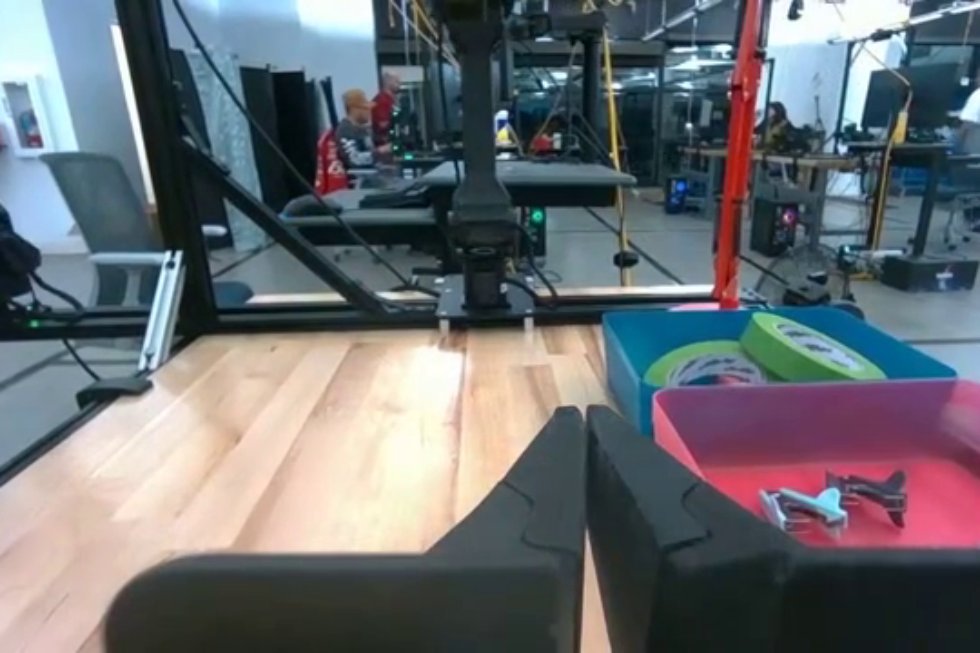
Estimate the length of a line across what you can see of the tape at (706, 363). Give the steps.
True size ≈ 8.7 cm
Edge pixels: (651, 365), (751, 361)
Apparent size = √((751 - 651)² + (365 - 361)²) = 100 px
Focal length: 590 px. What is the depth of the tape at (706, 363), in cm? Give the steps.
Depth = focal length × true size / apparent size = 590 × 8.7 / 100 = 51.3 cm
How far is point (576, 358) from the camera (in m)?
0.664
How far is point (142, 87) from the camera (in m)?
0.632
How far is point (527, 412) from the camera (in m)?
0.538
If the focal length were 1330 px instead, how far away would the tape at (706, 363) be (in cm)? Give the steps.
Depth = focal length × true size / apparent size = 1330 × 8.7 / 100 = 115.7 cm
